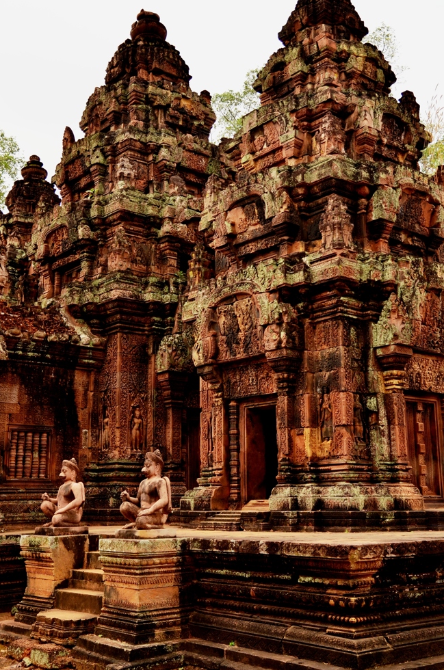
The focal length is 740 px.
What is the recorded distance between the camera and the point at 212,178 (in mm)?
14038

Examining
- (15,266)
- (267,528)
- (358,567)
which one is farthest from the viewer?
(15,266)

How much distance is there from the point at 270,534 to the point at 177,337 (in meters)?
6.16

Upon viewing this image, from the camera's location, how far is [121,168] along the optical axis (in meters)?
16.8

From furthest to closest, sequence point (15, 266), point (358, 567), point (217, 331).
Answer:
point (15, 266) > point (217, 331) > point (358, 567)

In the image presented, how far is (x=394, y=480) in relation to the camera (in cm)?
1069

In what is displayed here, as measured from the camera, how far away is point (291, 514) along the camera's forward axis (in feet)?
34.1

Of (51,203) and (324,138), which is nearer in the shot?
(324,138)

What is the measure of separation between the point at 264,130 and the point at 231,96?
16.5m

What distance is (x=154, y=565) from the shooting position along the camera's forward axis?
768cm

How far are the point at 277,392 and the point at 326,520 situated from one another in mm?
2168

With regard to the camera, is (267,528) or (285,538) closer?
(285,538)

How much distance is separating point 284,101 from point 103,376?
265 inches

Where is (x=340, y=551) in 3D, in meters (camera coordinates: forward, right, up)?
(6.47, 1.04, -1.90)

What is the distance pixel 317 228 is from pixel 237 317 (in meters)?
1.96

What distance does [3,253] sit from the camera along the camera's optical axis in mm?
12219

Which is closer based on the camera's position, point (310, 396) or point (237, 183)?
point (310, 396)

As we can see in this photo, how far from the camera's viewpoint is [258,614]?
23.9ft

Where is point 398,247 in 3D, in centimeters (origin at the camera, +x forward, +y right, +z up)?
(1227, 294, 146)

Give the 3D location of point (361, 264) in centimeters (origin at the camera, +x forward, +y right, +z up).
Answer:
(1113, 211, 107)

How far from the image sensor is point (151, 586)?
7.66 m

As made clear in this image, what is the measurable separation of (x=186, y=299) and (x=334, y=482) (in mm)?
5305

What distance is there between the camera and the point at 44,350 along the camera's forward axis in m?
14.5
